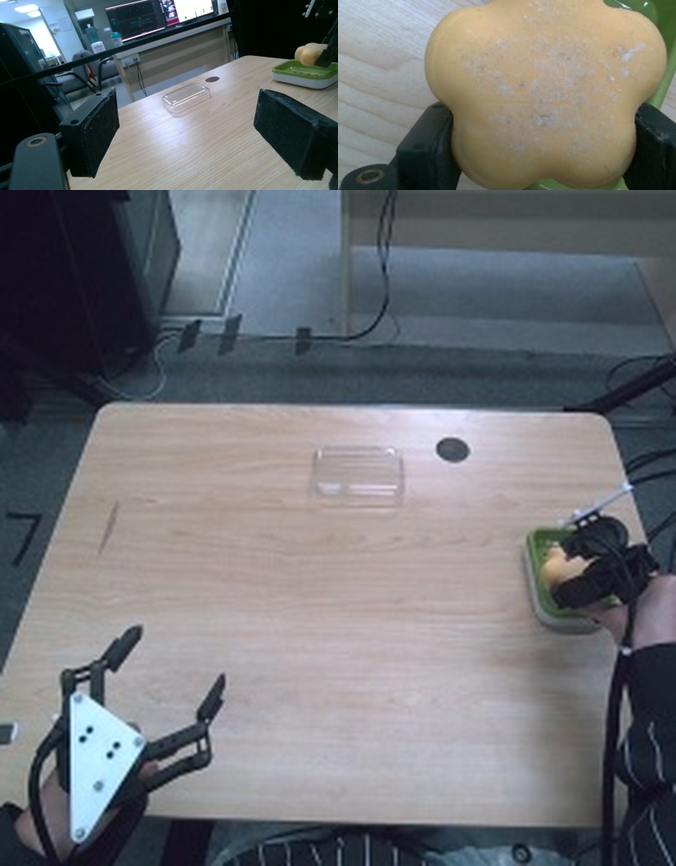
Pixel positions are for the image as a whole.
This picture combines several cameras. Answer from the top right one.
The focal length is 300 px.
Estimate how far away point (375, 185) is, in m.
0.063
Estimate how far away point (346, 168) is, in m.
0.149
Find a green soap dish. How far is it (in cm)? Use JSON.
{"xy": [671, 2], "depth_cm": 15.9}
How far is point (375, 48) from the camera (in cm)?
15.4
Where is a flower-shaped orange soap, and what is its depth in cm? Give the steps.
Pixel: (544, 69)
Edges: (451, 13), (632, 156)
Size in the image = sqrt((632 - 451)**2 + (156 - 13)**2) = 231 px
True size ~ 5.9 cm
Depth = focal length * true size / size in the image = 300 * 5.9 / 231 = 7.7 cm
